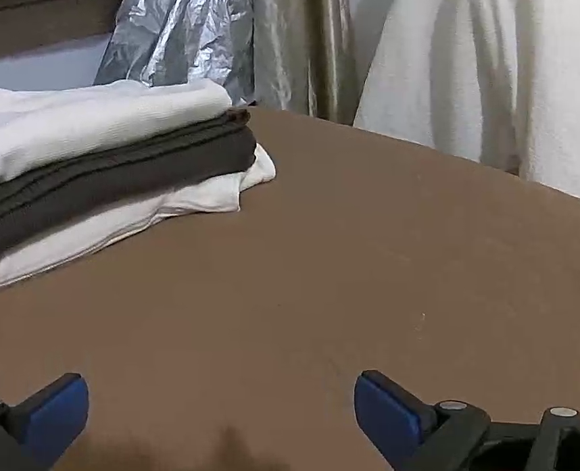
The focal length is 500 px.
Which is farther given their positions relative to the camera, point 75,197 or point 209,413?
point 75,197

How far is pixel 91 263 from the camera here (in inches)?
19.33

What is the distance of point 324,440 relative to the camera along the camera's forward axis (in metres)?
0.303

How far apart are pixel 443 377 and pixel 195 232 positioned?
1.018 ft

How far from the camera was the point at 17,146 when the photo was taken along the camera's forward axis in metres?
0.417

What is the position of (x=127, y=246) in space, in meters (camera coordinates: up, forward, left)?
(-0.011, 0.515, 0.172)

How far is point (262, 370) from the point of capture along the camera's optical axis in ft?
1.191

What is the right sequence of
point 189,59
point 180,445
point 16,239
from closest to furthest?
point 180,445 < point 16,239 < point 189,59

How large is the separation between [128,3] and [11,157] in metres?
0.820

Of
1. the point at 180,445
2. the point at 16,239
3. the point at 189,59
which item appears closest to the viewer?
the point at 180,445

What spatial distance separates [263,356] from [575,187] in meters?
0.519

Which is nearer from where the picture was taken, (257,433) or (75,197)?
(257,433)

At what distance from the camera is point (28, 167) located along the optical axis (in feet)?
1.418

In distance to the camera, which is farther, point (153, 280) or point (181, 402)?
point (153, 280)

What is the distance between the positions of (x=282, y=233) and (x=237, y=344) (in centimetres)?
17.9

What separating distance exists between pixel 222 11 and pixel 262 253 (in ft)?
2.867

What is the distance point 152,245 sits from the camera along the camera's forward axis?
52.0 cm

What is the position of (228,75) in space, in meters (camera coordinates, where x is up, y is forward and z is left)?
(0.406, 1.222, 0.149)

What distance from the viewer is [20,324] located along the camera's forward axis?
0.403 metres

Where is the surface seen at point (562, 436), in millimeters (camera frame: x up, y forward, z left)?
(-37, 81, -53)

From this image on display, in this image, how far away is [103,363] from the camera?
0.365 meters

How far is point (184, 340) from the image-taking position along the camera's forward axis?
39.4cm

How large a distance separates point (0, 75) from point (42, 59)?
11.1 centimetres
